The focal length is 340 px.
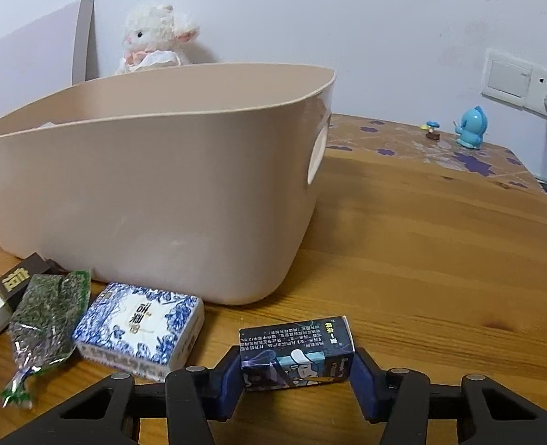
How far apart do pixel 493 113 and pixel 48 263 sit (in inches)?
26.27

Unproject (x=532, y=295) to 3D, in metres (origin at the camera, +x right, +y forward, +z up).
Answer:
(0.196, 0.203, -0.048)

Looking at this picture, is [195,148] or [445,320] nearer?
[195,148]

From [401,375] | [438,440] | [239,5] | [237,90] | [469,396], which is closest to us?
[469,396]

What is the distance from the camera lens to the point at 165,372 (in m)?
0.15

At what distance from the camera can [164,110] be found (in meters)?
0.34

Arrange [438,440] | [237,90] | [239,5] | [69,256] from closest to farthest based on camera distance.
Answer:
[438,440] → [69,256] → [237,90] → [239,5]

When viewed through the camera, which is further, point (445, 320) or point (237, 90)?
point (237, 90)

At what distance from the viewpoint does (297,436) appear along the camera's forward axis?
0.433 feet

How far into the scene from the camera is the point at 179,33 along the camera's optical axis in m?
0.51

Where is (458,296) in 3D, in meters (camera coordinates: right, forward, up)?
(0.125, 0.206, -0.047)

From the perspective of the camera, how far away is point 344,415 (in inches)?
5.52

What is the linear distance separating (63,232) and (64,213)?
0.02m

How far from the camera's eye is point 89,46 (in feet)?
2.11

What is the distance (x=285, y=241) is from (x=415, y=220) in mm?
159

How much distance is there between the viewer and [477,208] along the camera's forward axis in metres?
0.31

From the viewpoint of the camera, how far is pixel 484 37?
0.45m

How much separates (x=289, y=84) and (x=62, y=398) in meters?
0.29

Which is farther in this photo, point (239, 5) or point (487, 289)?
point (239, 5)

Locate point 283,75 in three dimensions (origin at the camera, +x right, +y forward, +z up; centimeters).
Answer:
(0.7, 29.6, 13.5)

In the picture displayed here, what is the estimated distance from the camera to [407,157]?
0.42 meters

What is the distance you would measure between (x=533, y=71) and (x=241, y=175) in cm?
60.9

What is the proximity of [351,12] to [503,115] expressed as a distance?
1.055 ft
